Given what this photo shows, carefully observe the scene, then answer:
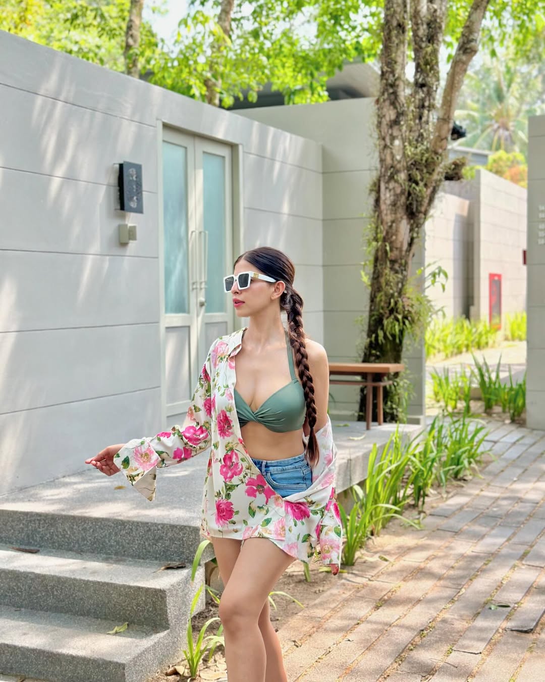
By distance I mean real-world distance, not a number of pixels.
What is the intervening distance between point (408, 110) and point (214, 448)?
545 cm

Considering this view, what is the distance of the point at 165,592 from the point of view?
3689 mm

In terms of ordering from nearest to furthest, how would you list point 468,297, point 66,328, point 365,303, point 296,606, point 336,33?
point 296,606 < point 66,328 < point 365,303 < point 336,33 < point 468,297

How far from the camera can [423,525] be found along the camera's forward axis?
5.85 metres

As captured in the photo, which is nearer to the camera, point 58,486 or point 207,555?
point 207,555

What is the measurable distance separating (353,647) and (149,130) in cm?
407

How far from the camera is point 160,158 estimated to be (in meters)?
6.54

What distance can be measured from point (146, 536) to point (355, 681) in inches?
50.6

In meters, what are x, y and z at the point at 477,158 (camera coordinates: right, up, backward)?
(8.38, 7.47, -35.16)

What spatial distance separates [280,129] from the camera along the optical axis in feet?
30.2

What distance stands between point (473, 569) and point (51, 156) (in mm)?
3580

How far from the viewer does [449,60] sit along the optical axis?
1369cm

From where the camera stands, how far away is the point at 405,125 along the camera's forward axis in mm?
7551

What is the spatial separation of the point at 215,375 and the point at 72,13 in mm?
12604

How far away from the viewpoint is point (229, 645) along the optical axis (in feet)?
8.76

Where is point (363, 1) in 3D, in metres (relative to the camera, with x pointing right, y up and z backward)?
(1.49, 5.54, -14.02)

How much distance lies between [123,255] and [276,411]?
3528mm

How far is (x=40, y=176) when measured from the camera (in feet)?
17.4

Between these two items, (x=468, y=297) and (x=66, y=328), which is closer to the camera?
(x=66, y=328)

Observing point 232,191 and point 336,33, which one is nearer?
point 232,191

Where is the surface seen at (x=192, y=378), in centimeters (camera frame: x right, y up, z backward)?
(-67, -31, -717)

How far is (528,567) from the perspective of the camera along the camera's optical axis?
4.94 m

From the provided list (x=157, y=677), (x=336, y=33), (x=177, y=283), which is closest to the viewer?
(x=157, y=677)
